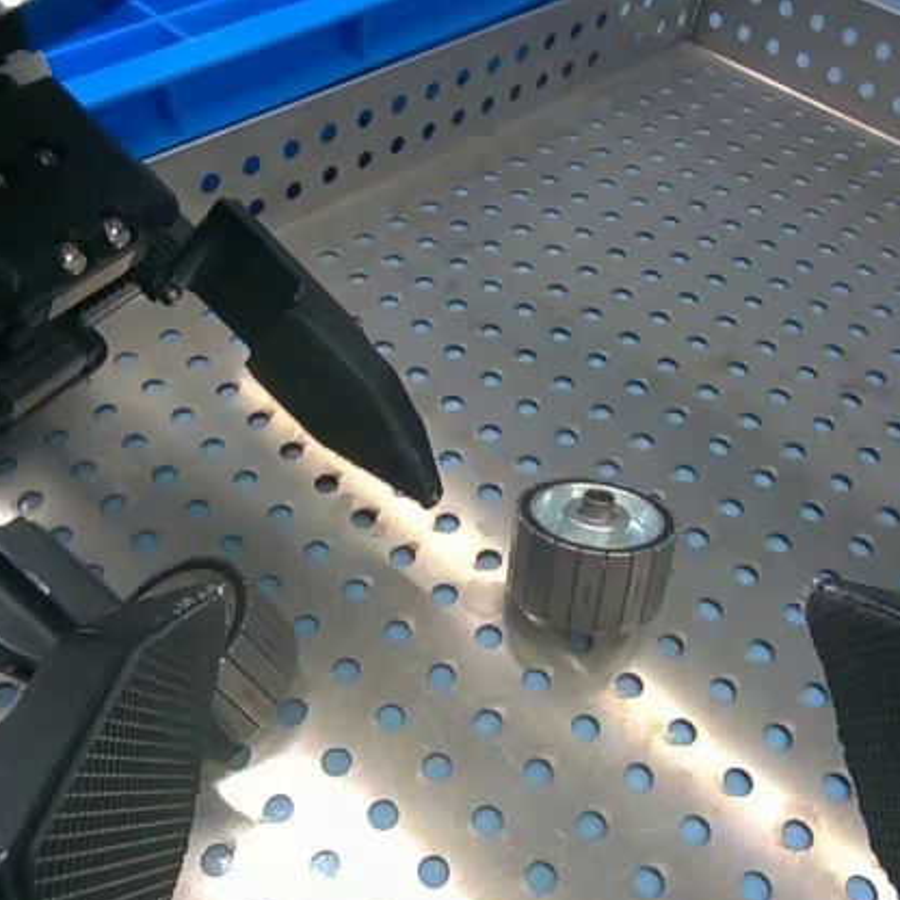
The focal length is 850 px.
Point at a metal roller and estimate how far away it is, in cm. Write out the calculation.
Location: (593, 539)
Edges: (511, 548), (670, 567)
Apparent span = √((670 - 511)² + (567 - 548)²) = 160 px
Physical span ≈ 3.6 cm
Distance = focal length × physical span / apparent span = 850 × 3.6 / 160 = 19.1 cm
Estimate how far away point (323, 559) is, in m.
0.223
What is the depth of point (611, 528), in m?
0.196
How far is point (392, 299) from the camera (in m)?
0.292
